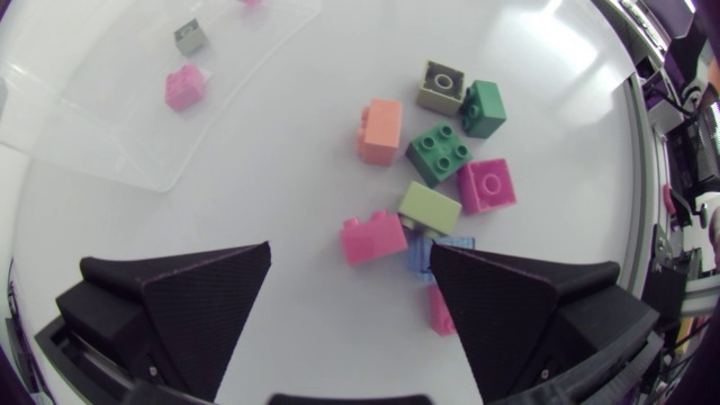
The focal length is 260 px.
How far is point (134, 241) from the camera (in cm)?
15.5
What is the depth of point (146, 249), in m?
0.154
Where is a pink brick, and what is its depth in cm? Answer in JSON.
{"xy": [371, 240], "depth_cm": 12.6}
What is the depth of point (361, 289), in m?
0.148
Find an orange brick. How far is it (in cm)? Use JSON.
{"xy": [378, 131], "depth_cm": 14.3}
